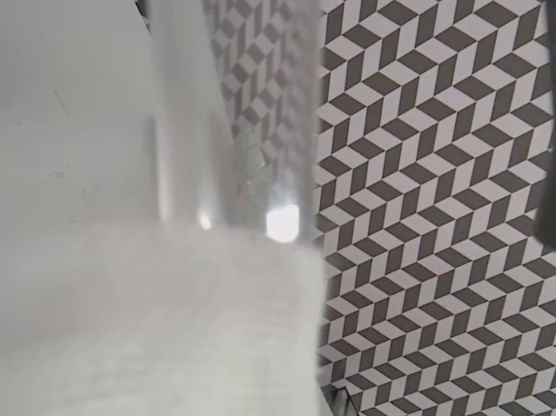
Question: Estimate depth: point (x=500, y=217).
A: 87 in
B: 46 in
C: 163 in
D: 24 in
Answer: D

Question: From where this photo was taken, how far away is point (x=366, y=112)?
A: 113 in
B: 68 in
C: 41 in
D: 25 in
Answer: D

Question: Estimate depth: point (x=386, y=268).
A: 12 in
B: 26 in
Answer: B

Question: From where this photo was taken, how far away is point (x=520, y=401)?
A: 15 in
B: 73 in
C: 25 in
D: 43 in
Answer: C

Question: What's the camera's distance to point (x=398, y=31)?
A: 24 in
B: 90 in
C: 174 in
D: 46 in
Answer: A

